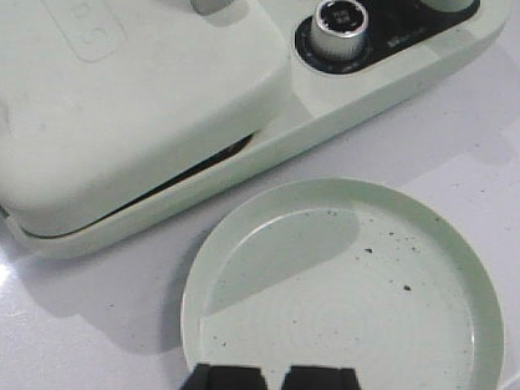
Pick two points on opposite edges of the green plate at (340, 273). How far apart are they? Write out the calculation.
True size ≈ 18.4 cm
Edge pixels: (208, 237), (497, 376)
Size in the image = √((497 - 208)² + (376 - 237)²) = 321 px
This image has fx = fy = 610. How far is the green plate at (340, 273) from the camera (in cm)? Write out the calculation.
Depth = focal length · true size / size in the image = 610 · 18.4 / 321 = 35.0 cm
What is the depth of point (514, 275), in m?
0.390
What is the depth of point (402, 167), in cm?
41.8
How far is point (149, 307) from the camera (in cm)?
36.5
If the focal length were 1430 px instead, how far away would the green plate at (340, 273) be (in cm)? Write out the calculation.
Depth = focal length · true size / size in the image = 1430 · 18.4 / 321 = 82.0 cm
